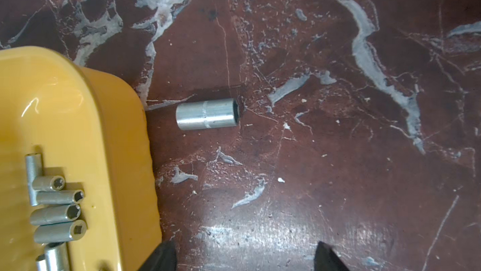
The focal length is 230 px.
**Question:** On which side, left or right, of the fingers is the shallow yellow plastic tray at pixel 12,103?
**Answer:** Left

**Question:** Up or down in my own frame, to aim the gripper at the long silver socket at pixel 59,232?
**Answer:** Down

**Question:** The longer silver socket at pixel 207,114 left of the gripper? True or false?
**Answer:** True

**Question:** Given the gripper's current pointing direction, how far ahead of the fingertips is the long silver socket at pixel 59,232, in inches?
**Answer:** Around 3.3 inches

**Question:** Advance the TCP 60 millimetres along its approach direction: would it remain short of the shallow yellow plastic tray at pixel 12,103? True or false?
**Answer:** True

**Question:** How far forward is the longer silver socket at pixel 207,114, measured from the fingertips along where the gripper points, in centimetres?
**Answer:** Around 9.1 centimetres

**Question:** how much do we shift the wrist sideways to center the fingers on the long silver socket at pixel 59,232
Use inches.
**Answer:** 6.8 inches left

